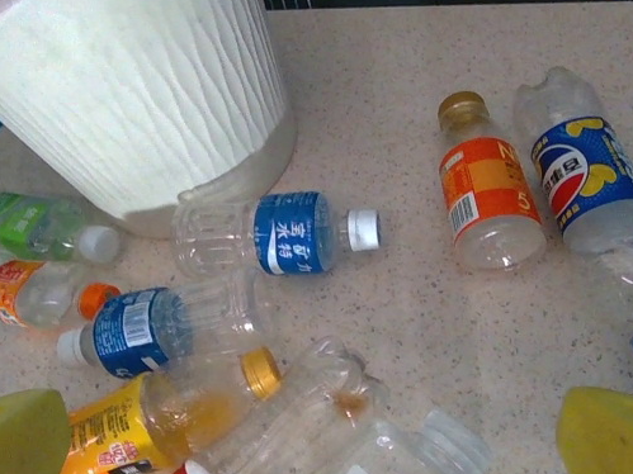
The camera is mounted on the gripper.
Input: If the gold-labelled bottle at pixel [495, 221] and the blue-capped bottle at pixel [613, 227] were swept rightward together in the camera's view, which of the blue-capped bottle at pixel [613, 227] or the gold-labelled bottle at pixel [495, 221] would be at the back, liable to be bumped from behind?
Output: the gold-labelled bottle
Input: A list of the two items meant to run from right to left was accidentally written left to right. Which item heads that mistaken list, the white cap at pixel [362, 221] or the blue-capped bottle at pixel [613, 227]?
Output: the white cap
Input: To switch this shot from landscape to portrait, suppose you rotate it a quarter turn to the right, clockwise. Would the gold-labelled bottle at pixel [495, 221] then sit below or above the blue-labelled bottle at pixel [142, 331]?
Output: below
Input: Plotting raw top-origin pixel (x, y) centers on a standard y-up chart, which point sits nearer the chart's bottom, the white cap at pixel [362, 221] or the blue-labelled bottle at pixel [142, 331]?
Output: the white cap
Input: A pointer held at the white cap at pixel [362, 221] should indicate the blue-labelled bottle at pixel [142, 331]. Which way in the image does it aim horizontally, right or left?
Output: left
